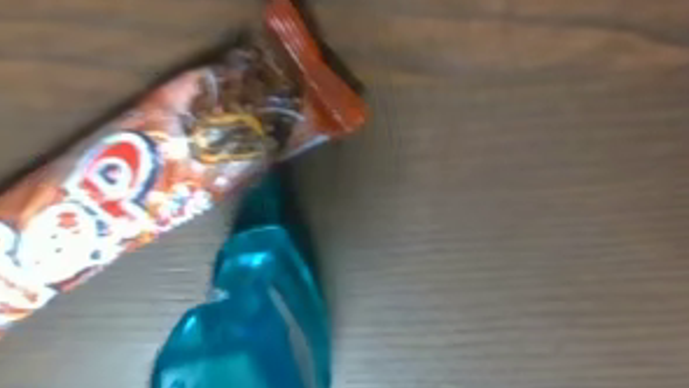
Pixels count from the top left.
- Quick one: depth of the surface at (71, 171)?
1) 0.186 metres
2) 0.262 metres
- 2
- distance camera the surface at (503, 176)
1) 0.154 metres
2) 0.288 metres
- 2
- Between the surface at (526, 141) and the surface at (106, 328), how far is it?
1) 0.281 metres
2) 0.173 metres
3) 0.746 metres
4) 0.458 metres
- 2
- What's the range from the camera to the surface at (650, 33)?
1) 0.196 metres
2) 0.285 metres
- 2
